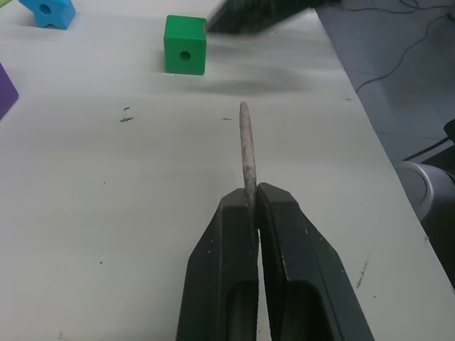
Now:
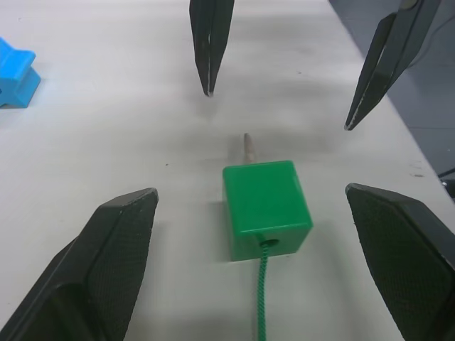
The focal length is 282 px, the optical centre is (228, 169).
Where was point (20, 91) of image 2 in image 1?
[64, 15]
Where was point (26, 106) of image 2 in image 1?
[66, 28]
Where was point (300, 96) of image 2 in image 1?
[274, 46]
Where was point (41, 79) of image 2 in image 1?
[76, 12]
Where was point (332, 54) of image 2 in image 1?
[302, 24]
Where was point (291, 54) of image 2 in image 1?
hidden
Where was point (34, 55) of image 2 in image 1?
out of view
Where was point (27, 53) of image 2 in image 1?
out of view
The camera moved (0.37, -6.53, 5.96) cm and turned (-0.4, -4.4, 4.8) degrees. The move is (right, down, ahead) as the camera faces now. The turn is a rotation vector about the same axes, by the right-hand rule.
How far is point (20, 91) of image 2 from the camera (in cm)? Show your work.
Match in image 1: (64, 15)
Lens distortion: small
Without the rotation = (64, 15) rotated by (0.4, 4.4, -4.8) degrees = (80, 32)
Disparity in x = 80 − 20 = 60 px
Pixels from centre = 80 − 228 = -148 px
Depth = (focal length × move right − pixels from centre × move ahead) / disparity = (282 × 0.37 − (-148) × 5.96) / 60 = (104.34 − (-882.08)) / 60 = 986.42 / 60 = 16.4 cm
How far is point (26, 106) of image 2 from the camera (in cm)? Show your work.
Match in image 1: (66, 28)
Lens distortion: small
Without the rotation = (66, 28) rotated by (0.4, 4.4, -4.8) degrees = (82, 44)
Disparity in y = 44 − 106 = -62 px
Pixels from centre = 44 − 169 = -125 px
Depth = (focal length × move down − pixels from centre × move ahead) / disparity = (282 × (-6.53) − (-125) × 5.96) / (-62) = (-1841.46 − (-745)) / (-62) = -1096.46 / (-62) = 17.7 cm
